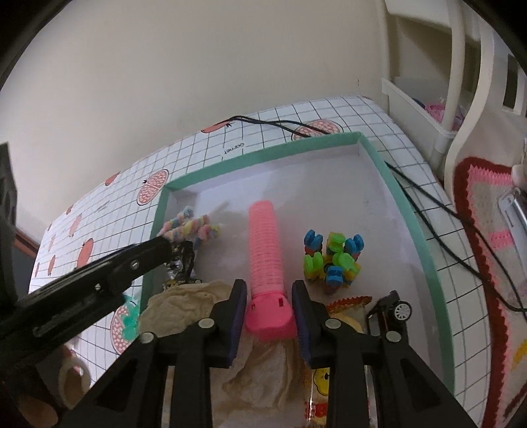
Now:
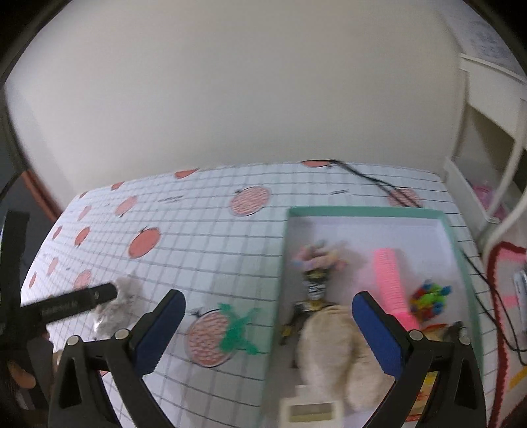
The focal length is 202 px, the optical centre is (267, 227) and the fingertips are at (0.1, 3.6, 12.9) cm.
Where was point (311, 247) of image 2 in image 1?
[174, 221]
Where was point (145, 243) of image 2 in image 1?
[85, 255]
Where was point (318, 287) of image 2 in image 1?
[173, 265]
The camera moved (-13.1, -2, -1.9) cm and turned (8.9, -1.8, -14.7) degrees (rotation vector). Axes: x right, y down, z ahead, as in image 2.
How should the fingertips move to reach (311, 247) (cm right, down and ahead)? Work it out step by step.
In image 1: (174, 221)
Lens distortion: small
Corrected for the turn = (174, 221) rotated by (-8.9, 1.8, 14.7) degrees = (182, 230)
Parallax in x = 182 - 311 = -129 px
Pixels from centre = 182 - 267 = -85 px
Depth = (focal length * move right - pixels from centre * move ahead) / parallax = (202 * (-13.1) - (-85) * (-1.9)) / (-129) = (-2646.2 - 161.5) / (-129) = -2807.7 / (-129) = 21.8 cm
Right of the camera = (x - centre x) * depth / focal length = (311 - 267) * 21.8 / 202 = 4.7 cm
Down from the camera = (y - centre y) * depth / focal length = (247 - 227) * 21.8 / 202 = 2.2 cm
Offset = (right, down, depth) - fingertips = (4.7, 2.2, 21.8) - (0.1, 3.6, 12.9) = (4.6, -1.4, 8.9) cm
Would closing now pinch that exact spot? no
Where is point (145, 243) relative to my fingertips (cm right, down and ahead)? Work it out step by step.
In image 1: (85, 255)
Lens distortion: too large to triangulate
Estimated depth ≈ 26.9 cm
Right of the camera ≈ -18.7 cm
Down from the camera ≈ 2.5 cm
Offset = (right, down, depth) - fingertips = (-18.7, 2.5, 26.9) - (0.1, 3.6, 12.9) = (-18.8, -1.1, 14.0) cm
Would closing now pinch that exact spot? no
